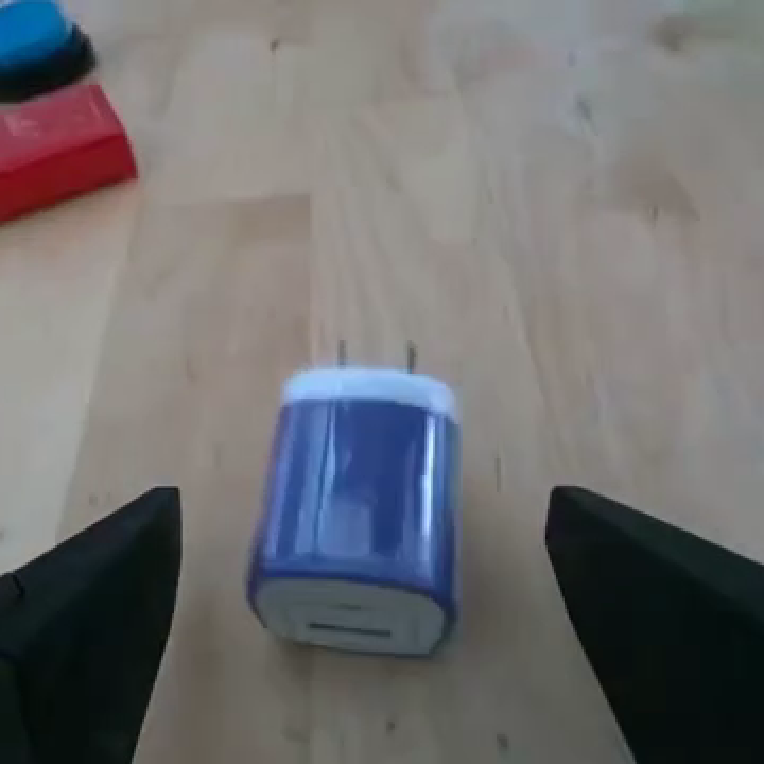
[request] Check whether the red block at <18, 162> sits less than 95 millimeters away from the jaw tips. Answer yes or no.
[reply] no
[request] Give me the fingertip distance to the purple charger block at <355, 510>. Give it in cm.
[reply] 1.9 centimeters
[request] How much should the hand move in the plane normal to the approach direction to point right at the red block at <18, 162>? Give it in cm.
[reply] 8.7 centimeters left, 5.0 centimeters up
